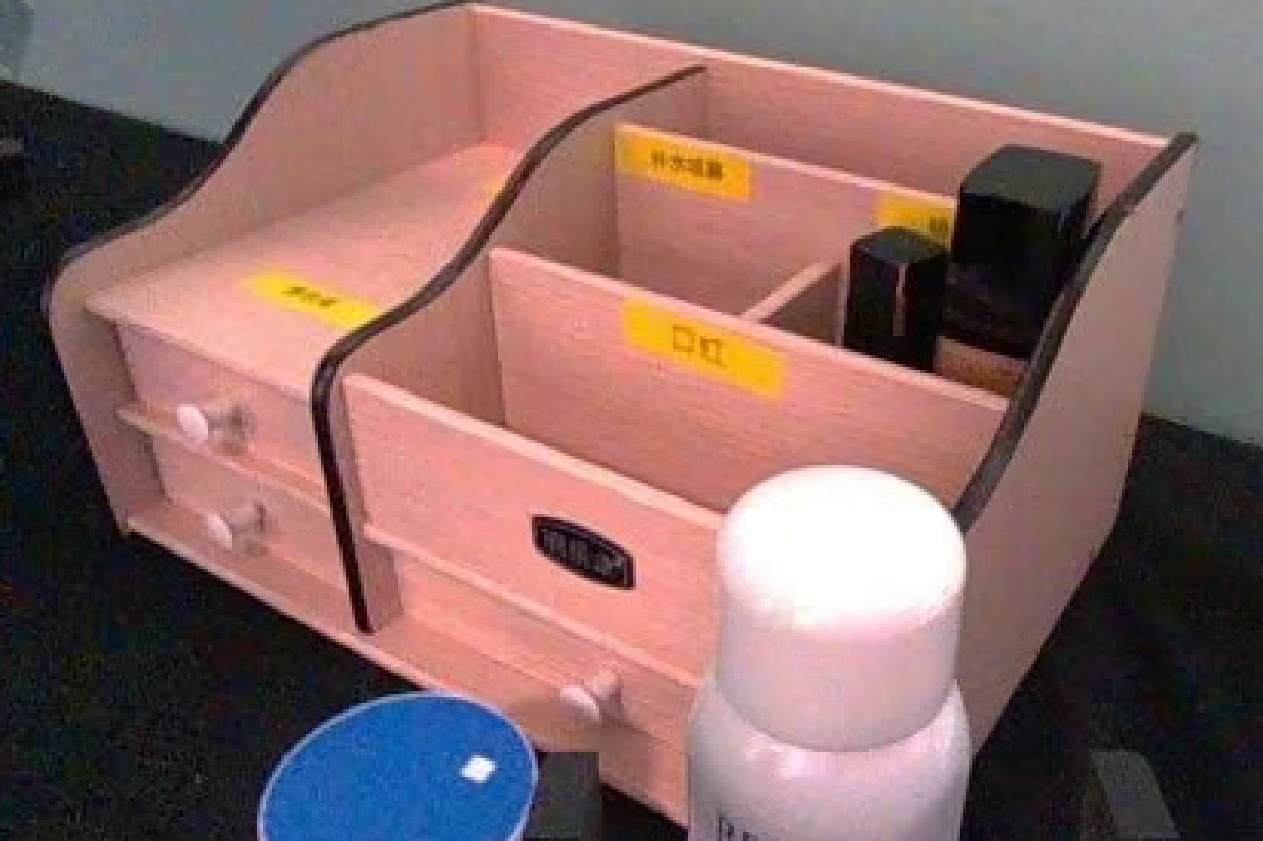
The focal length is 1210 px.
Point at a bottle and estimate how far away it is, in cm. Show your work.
Location: (827, 732)
Opposite edges: (689, 758), (967, 758)
Size in the image = 967 - 689 = 278 px
Actual size ≈ 4.1 cm
Distance from the camera = focal length · actual size / size in the image = 1210 · 4.1 / 278 = 17.8 cm
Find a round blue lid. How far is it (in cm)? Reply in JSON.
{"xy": [405, 790], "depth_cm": 23.9}
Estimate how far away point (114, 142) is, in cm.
71.0
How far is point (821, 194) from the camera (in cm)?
34.6
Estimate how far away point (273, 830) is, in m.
0.229
